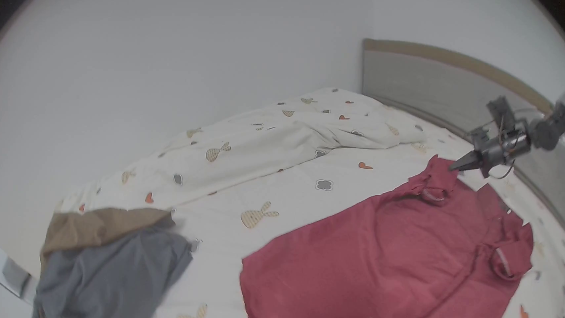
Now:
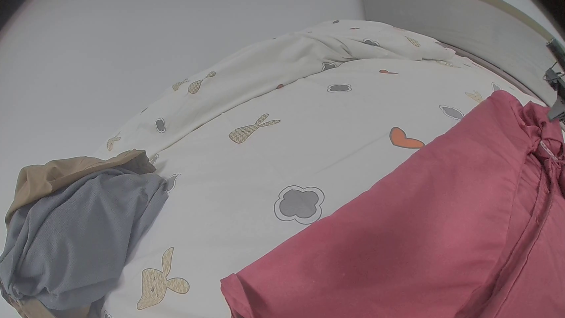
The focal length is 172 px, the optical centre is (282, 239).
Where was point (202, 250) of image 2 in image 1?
[227, 308]
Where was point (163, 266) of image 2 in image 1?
[197, 315]
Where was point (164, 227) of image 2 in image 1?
[193, 284]
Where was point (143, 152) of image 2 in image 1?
[169, 213]
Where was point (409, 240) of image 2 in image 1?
[342, 317]
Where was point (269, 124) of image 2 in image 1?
[271, 215]
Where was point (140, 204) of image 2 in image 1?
[171, 262]
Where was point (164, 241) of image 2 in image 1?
[194, 295]
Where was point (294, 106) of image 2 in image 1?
[290, 200]
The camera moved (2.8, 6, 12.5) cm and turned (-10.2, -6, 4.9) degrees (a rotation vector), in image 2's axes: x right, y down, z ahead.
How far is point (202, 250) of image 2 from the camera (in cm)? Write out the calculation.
Match in image 1: (227, 308)
Lens distortion: small
Corrected for the turn = (227, 308) rotated by (10.2, 6, -4.9) degrees = (253, 277)
Disparity in x = 253 - 202 = 51 px
Pixels from centre = 253 - 282 = -29 px
Depth = (focal length × move right - pixels from centre × move ahead) / disparity = (172 × 2.8 - (-29) × 12.5) / 51 = (481.6 - (-362.5)) / 51 = 844.1 / 51 = 16.6 cm
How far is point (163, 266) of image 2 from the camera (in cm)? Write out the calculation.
Match in image 1: (197, 315)
Lens distortion: too large to triangulate
Depth by eye ≈ 17.3 cm
